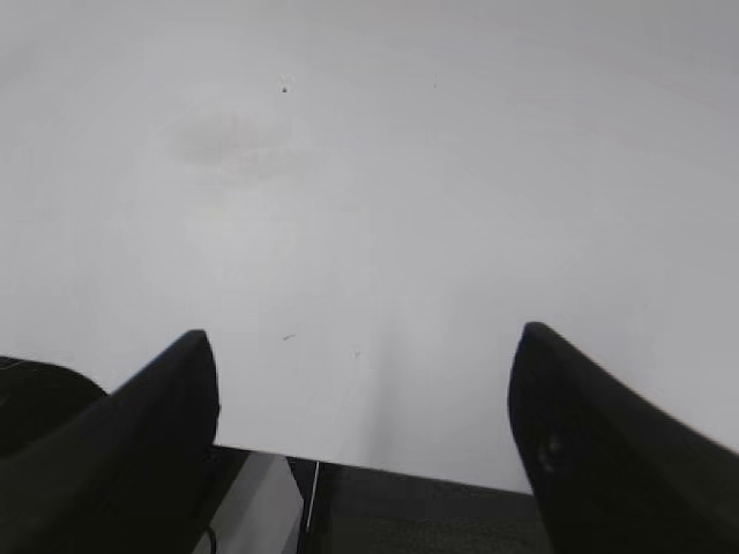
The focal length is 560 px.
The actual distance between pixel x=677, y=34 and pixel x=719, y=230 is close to 9.4 centimetres.
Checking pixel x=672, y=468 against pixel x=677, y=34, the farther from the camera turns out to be pixel x=677, y=34.
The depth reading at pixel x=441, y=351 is 25.5 centimetres.
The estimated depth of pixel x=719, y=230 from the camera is 25.9 centimetres.
